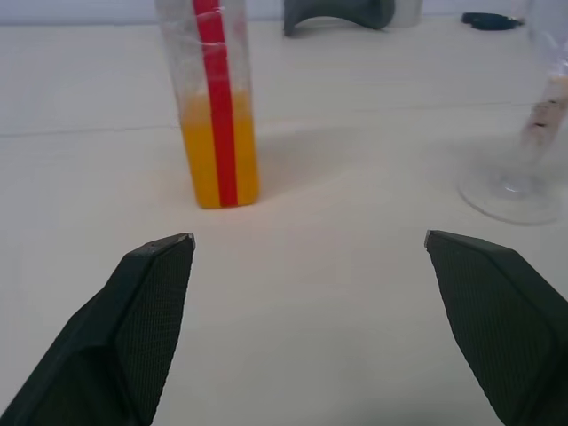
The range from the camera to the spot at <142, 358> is seven centimetres.
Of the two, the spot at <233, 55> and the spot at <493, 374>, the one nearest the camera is the spot at <493, 374>.
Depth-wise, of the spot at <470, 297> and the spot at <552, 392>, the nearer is the spot at <552, 392>.
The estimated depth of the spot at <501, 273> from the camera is seven centimetres.
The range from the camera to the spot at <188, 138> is twenty centimetres.
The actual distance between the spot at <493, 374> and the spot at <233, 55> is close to seventeen centimetres.
